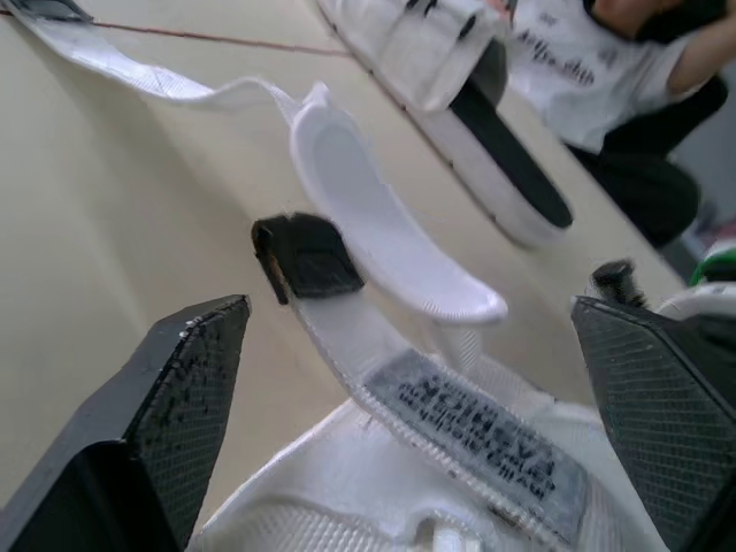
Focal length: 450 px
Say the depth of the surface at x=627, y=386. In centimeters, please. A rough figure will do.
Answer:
Maybe 8 centimeters.
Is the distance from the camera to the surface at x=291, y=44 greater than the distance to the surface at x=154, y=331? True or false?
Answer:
True.
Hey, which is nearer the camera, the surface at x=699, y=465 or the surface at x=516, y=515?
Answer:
The surface at x=699, y=465, it seems.
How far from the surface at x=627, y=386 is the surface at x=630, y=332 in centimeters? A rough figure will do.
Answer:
~1 centimeter
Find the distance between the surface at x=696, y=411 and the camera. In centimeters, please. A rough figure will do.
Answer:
Looks like 6 centimeters.
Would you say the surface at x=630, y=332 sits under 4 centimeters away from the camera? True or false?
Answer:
False.
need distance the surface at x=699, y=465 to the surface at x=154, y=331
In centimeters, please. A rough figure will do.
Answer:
I get 8 centimeters.
